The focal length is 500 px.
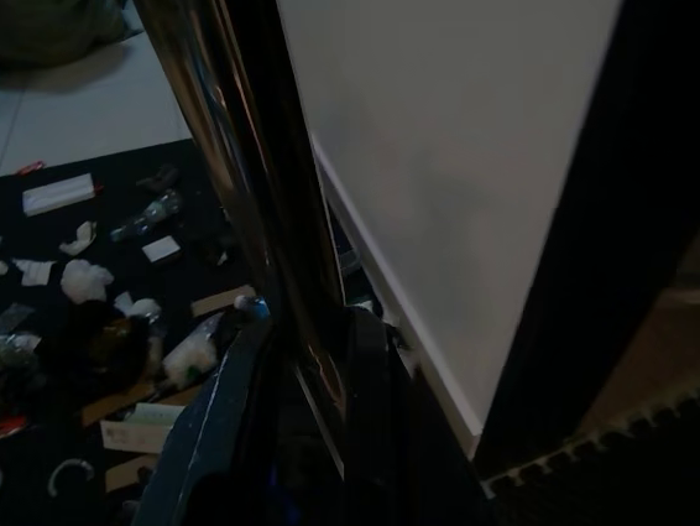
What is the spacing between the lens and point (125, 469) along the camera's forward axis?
803mm

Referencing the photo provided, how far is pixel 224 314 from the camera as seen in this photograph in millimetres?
932

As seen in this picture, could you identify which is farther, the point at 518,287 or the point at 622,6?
the point at 518,287

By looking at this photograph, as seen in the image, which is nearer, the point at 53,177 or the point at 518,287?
the point at 518,287

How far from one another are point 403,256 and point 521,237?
38.3cm

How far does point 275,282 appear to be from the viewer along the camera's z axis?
95 mm

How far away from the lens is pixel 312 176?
8.7 centimetres

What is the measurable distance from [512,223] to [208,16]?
47.5cm

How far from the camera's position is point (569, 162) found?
39.5 centimetres

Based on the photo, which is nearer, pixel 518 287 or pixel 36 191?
pixel 518 287

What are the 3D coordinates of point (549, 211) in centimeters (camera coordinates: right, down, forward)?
(17.8, -4.6, 44.0)

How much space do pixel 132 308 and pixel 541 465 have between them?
0.809 m

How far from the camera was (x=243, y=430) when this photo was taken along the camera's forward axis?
7.2 cm

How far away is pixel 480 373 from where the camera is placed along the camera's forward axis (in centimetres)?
68.9

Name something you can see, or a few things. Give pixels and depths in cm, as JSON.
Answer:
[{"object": "pole", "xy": [260, 193], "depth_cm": 8.4}]

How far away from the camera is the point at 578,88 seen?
0.362m

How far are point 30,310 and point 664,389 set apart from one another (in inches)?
49.31

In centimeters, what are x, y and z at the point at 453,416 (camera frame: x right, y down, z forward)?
(16.6, 24.7, 80.0)
